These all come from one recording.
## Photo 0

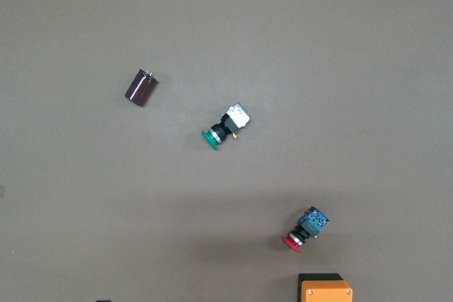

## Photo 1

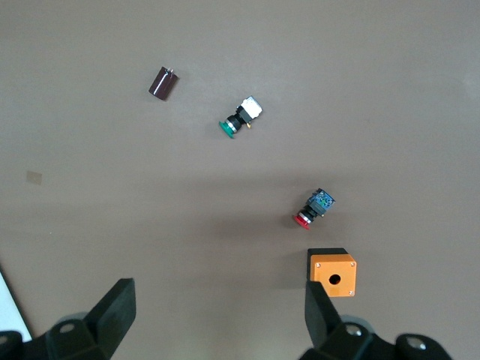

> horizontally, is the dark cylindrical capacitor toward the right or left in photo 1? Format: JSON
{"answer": "left"}
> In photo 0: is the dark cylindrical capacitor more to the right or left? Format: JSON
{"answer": "left"}
